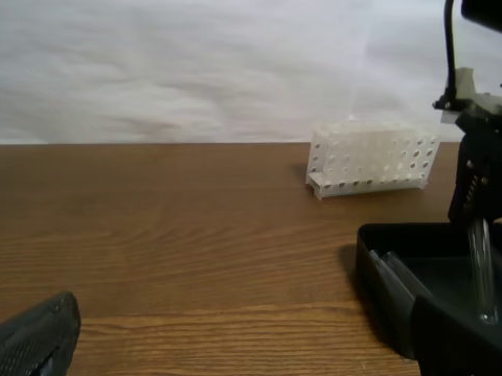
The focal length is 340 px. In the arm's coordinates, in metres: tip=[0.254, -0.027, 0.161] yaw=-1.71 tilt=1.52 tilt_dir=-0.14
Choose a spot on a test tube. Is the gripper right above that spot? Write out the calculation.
Test tube: pixel (481, 262)
Where the gripper would land: below the image
Error right in the image ≈ 0.208 m
Error up in the image ≈ 0.161 m
Image right, in the arm's axes = (cos(yaw), sin(yaw)) = (cos(-1.71), sin(-1.71)) = (-0.139, -0.990)
Image up, in the arm's axes = (-sin(yaw), cos(yaw)) = (0.990, -0.139)
Move = error right · image right + error up · image up = 0.208 · (-0.139, -0.990) + 0.161 · (0.990, -0.139) = (0.130, -0.228) m
Goal = tip + move = (0.254, -0.027) + (0.130, -0.228) = (0.384, -0.255) m
Length of the move = √(0.130² + (-0.228)²) = 0.262 m
Lined up (within 0.02 m)? 0.262 ≥ 0.02, so no
